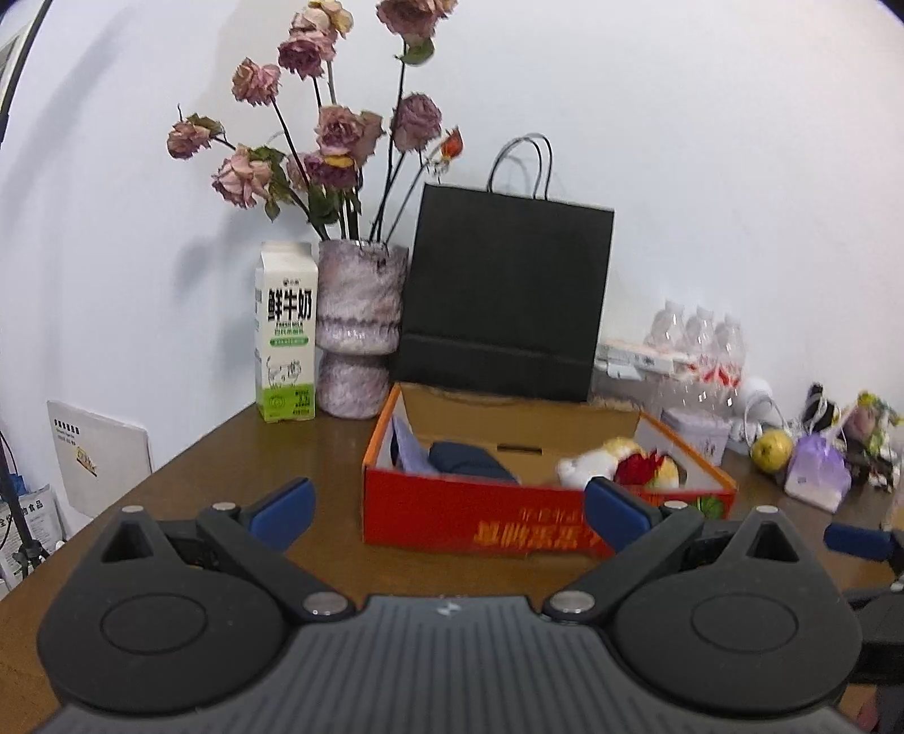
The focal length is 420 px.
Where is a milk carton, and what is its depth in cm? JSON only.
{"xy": [286, 333], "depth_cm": 50.0}
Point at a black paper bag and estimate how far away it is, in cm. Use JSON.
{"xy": [503, 300], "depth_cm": 52.3}
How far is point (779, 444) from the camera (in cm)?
48.1
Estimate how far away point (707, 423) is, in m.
0.532
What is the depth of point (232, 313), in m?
0.657
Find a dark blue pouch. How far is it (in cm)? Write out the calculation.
Location: (472, 461)
Edge pixels: (428, 454), (503, 465)
Apparent span = √((503 - 428)² + (465 - 454)²) = 76 px
Physical span ≈ 7.3 cm
Depth = focal length · physical span / apparent span = 420 · 7.3 / 76 = 40.3 cm
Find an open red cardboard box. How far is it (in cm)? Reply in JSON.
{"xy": [481, 520], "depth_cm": 30.2}
